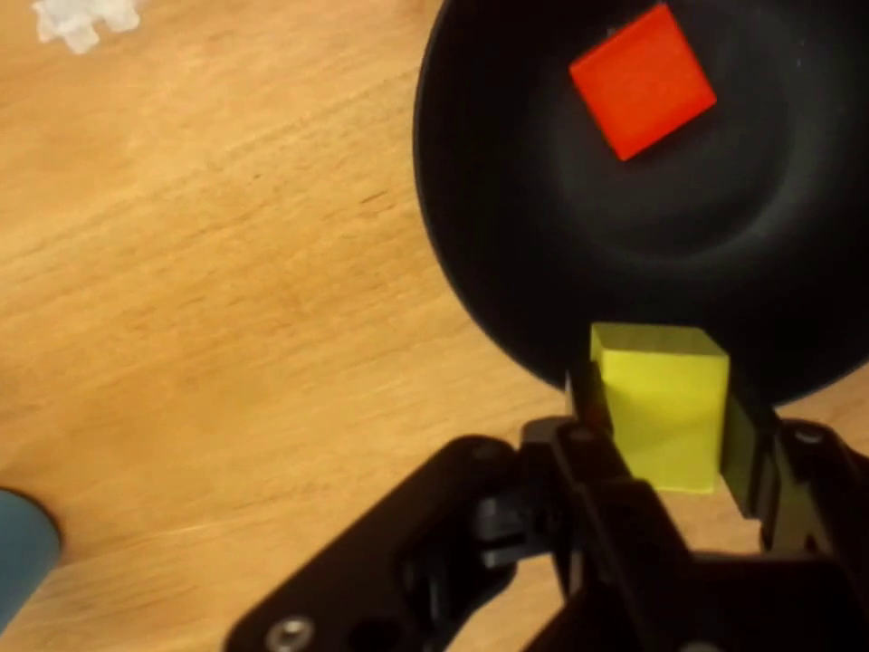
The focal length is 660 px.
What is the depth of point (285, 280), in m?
0.284
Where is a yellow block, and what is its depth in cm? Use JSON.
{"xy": [663, 363], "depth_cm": 14.9}
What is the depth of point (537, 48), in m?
0.232
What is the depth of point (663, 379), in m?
0.150
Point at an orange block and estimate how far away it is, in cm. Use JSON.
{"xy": [639, 78], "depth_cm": 22.1}
